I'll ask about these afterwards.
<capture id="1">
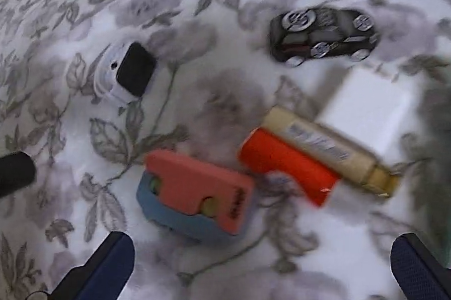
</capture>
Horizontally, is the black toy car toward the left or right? right
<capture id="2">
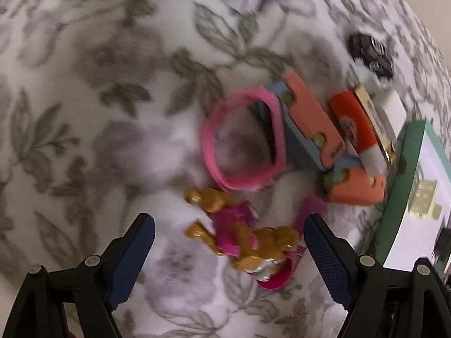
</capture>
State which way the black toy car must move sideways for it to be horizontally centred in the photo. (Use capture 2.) left
